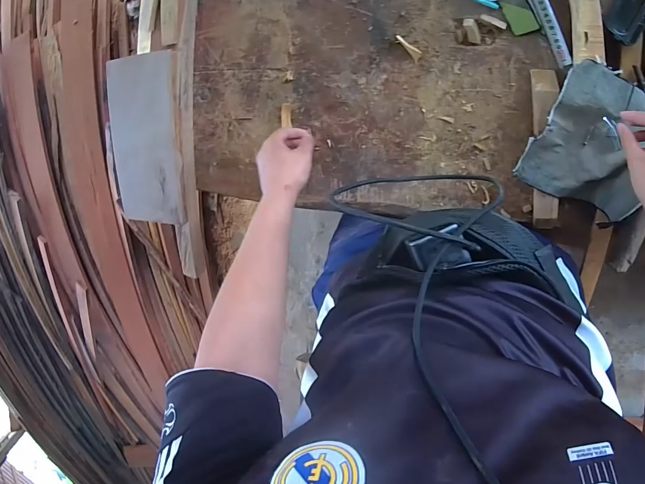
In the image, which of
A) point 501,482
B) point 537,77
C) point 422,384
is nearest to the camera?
point 501,482

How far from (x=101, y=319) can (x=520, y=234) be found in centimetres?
232.2

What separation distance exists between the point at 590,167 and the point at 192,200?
0.711m

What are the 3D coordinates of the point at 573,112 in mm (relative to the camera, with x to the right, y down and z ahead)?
(326, -182, 396)

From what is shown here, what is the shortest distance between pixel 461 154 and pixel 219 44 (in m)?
0.458

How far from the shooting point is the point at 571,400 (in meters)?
0.204

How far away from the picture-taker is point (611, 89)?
0.354m

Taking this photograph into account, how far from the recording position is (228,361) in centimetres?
34.4

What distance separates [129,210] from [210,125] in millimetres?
231

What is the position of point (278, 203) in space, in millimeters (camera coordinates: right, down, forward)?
(-56, -50, 476)

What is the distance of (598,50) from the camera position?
1.110 ft

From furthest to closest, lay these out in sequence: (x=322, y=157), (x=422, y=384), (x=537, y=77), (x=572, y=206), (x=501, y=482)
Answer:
(x=322, y=157)
(x=572, y=206)
(x=537, y=77)
(x=422, y=384)
(x=501, y=482)

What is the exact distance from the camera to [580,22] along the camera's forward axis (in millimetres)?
334

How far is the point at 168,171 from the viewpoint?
1.959 feet

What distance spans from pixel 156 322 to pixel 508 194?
2.082m

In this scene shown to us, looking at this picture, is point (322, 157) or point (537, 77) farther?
point (322, 157)

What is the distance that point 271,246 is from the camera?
0.446 metres

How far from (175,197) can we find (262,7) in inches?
13.99

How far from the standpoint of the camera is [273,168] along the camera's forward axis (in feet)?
1.670

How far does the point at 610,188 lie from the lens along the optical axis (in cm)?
42.0

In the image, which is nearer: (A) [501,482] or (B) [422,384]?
(A) [501,482]

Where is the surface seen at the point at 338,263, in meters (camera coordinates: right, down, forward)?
(0.024, 0.033, 0.580)

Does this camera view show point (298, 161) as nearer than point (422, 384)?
No
